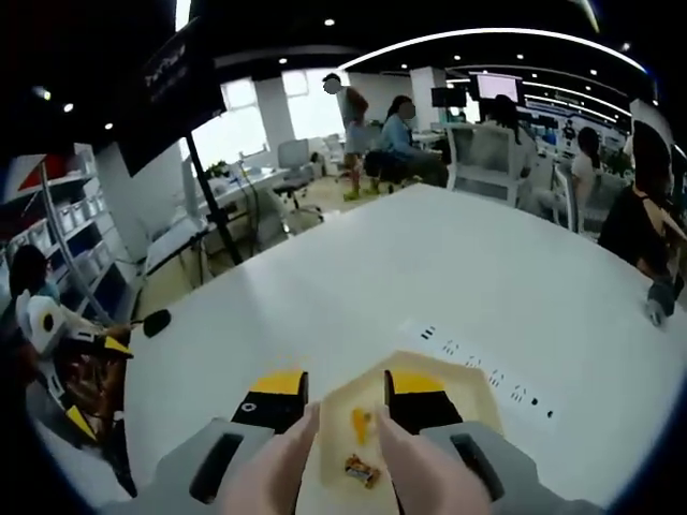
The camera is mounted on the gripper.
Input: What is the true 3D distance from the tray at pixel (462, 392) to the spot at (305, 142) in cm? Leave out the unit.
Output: 292.7
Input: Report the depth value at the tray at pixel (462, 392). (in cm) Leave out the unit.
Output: 21.8
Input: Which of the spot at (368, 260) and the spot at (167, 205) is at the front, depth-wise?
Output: spot at (368, 260)
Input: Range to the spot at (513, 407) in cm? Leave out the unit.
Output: 18.3
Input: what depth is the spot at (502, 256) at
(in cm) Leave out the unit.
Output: 41.8
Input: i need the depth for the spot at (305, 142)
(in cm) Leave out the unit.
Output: 251.1
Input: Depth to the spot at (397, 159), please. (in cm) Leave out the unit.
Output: 198.7
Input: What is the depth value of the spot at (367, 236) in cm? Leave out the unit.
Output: 58.5
